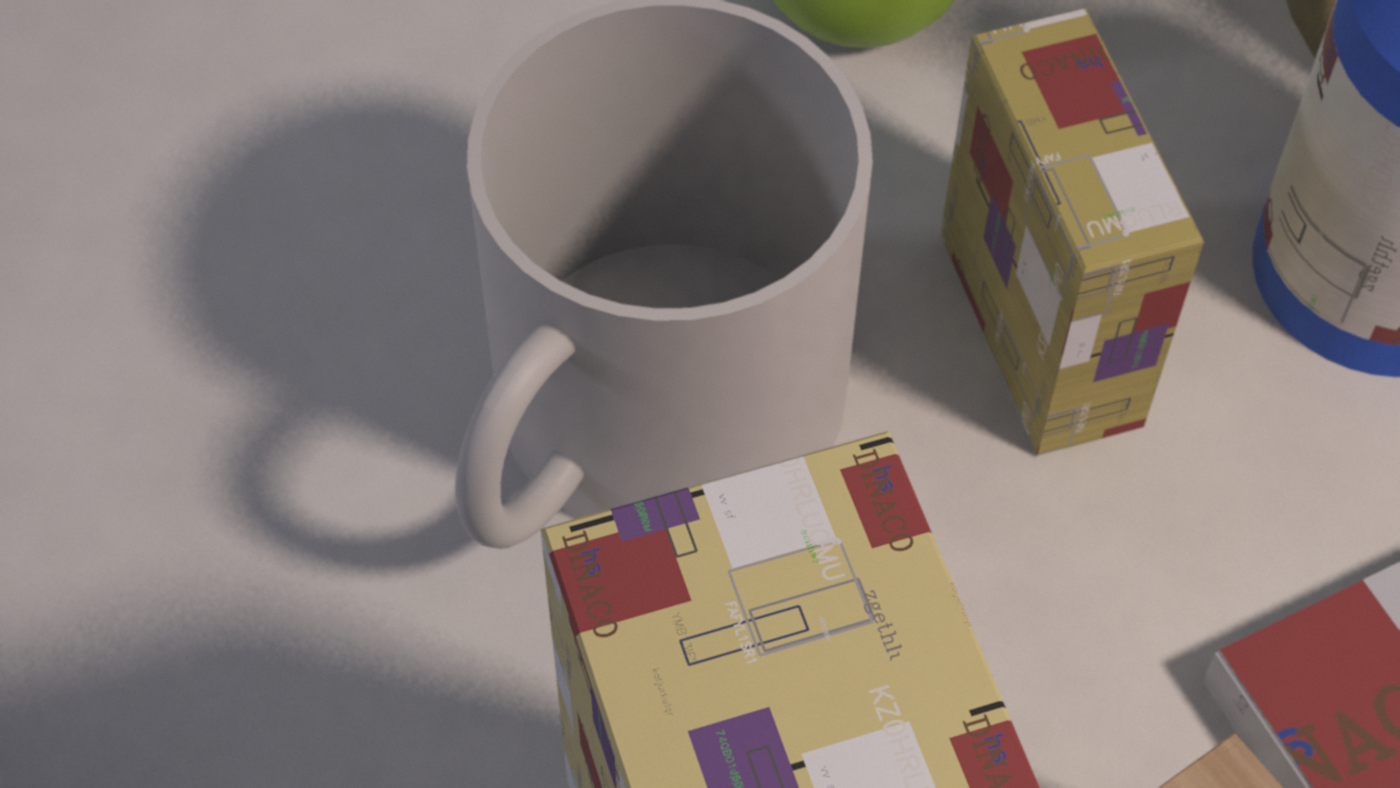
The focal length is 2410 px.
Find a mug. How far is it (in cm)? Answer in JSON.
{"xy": [659, 215], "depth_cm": 62.5}
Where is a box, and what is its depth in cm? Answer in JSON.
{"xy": [1065, 230], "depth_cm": 54.3}
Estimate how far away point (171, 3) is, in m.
0.684
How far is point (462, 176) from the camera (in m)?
0.653
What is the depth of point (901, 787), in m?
0.383
